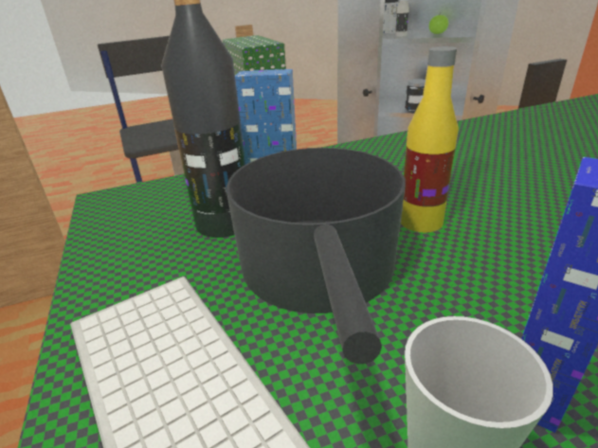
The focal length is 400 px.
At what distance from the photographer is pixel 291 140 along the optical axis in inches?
27.51

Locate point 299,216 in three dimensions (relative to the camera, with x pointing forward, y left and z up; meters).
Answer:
(0.591, 0.001, 0.011)

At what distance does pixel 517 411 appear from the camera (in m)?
0.258

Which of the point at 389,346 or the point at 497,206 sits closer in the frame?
the point at 389,346

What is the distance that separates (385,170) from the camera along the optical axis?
1.634ft

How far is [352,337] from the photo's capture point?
0.220 m

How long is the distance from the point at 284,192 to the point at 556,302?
0.363 meters

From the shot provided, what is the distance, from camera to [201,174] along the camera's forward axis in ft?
1.722

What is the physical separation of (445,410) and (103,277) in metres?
0.441

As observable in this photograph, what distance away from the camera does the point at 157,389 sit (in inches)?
13.45

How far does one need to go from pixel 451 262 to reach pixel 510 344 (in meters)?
0.249

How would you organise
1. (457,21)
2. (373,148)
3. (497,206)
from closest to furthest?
1. (497,206)
2. (373,148)
3. (457,21)

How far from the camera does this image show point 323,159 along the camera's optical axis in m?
0.549

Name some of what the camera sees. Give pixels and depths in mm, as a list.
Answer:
- box (590, 269): 247 mm
- bottle (430, 147): 501 mm
- pot (292, 247): 392 mm

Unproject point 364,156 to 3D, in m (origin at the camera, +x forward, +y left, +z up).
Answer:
(0.520, -0.083, 0.086)

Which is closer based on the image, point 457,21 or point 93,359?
point 93,359

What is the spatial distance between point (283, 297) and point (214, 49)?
296mm

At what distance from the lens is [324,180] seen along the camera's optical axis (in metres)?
0.564
